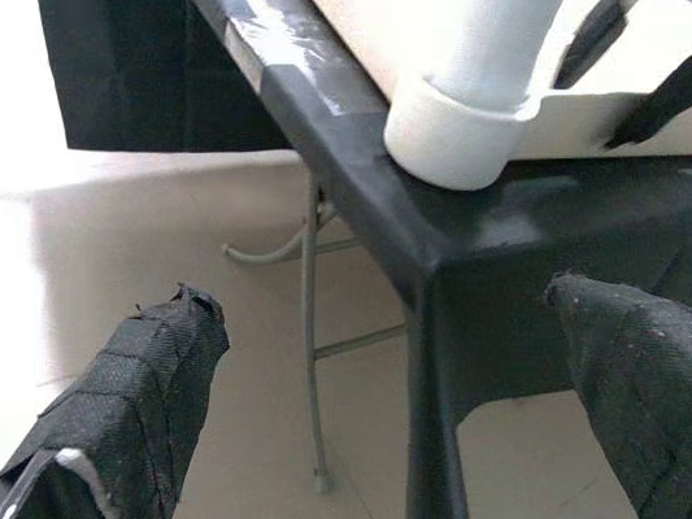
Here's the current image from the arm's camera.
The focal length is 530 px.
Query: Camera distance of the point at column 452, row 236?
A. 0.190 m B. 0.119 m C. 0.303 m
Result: A
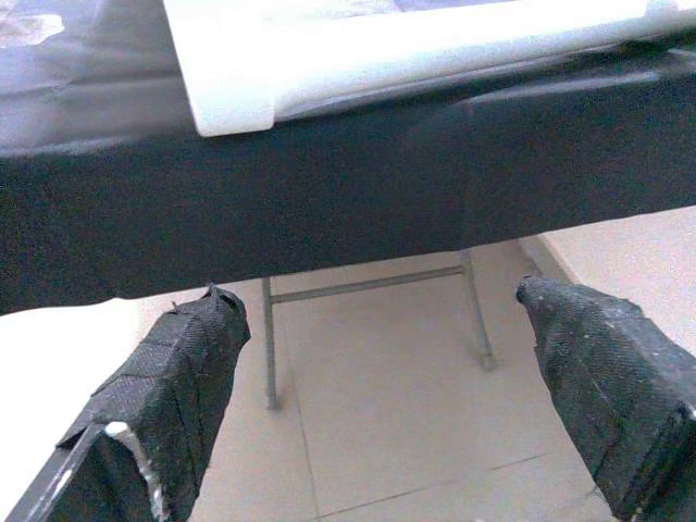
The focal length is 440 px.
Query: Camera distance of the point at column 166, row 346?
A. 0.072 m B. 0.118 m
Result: A
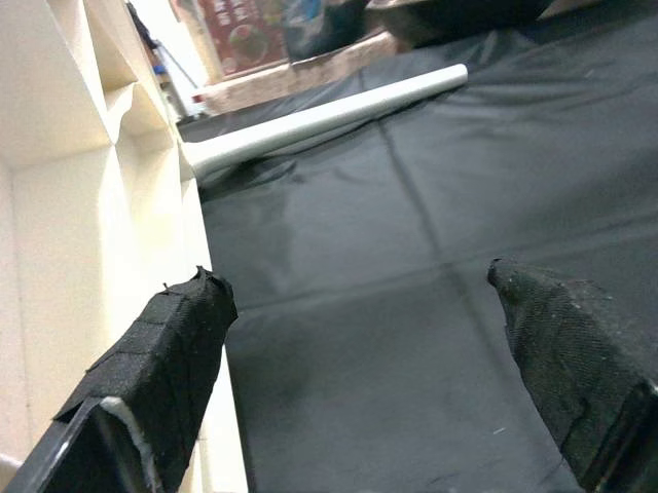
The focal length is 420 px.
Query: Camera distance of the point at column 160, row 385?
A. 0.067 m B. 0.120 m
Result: A
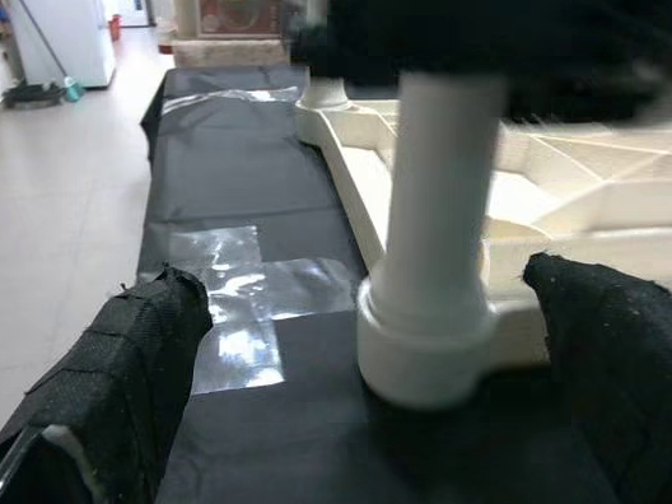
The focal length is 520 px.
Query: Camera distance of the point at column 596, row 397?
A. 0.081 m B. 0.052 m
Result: A
